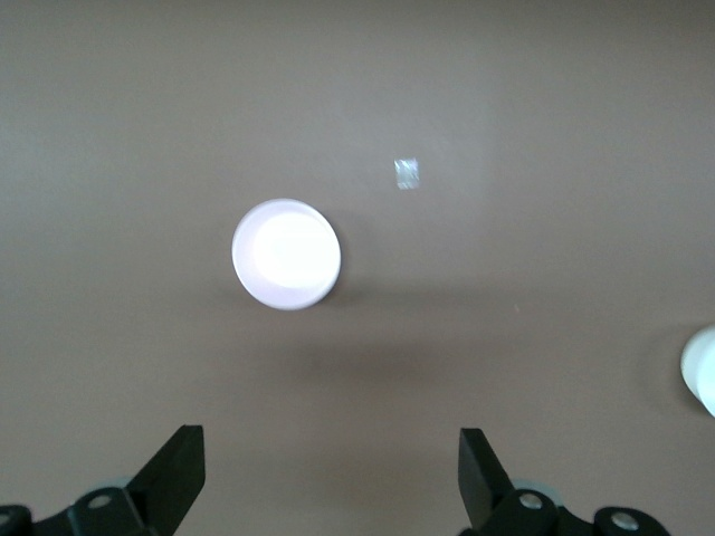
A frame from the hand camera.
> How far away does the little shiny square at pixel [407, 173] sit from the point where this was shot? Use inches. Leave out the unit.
19.8
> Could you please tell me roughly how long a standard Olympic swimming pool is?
A standard Olympic swimming pool is 50 metres long.
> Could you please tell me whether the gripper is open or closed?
It is open.
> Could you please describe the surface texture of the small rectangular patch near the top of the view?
Shiny and slightly crinkled
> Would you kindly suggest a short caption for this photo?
Gripper above a sparse tabletop
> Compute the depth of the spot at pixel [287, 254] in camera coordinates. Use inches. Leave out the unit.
20.5
